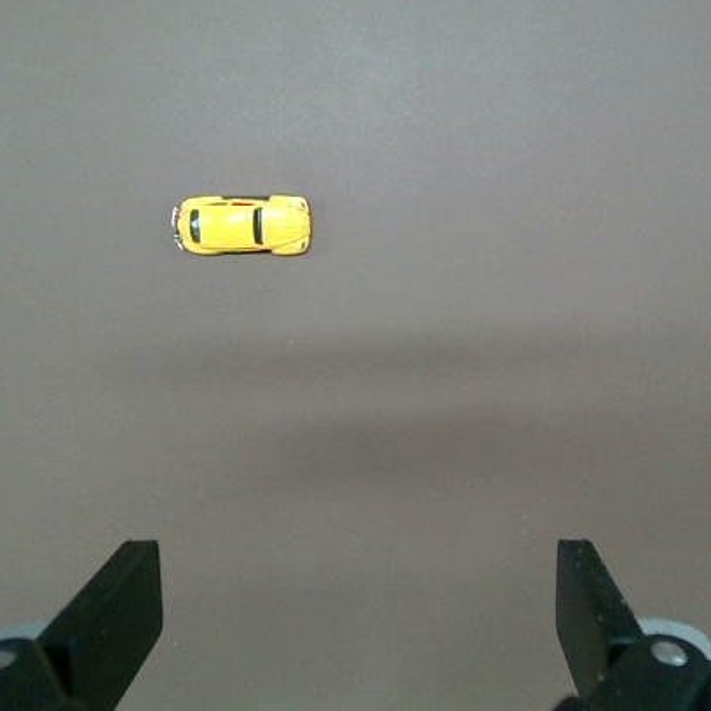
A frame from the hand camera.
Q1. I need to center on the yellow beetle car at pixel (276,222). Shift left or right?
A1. Left.

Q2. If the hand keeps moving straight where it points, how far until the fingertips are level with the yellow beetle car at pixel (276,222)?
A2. 37.9 centimetres.

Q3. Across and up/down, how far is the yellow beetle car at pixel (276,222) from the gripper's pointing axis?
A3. Left: 9.0 centimetres, up: 9.1 centimetres.

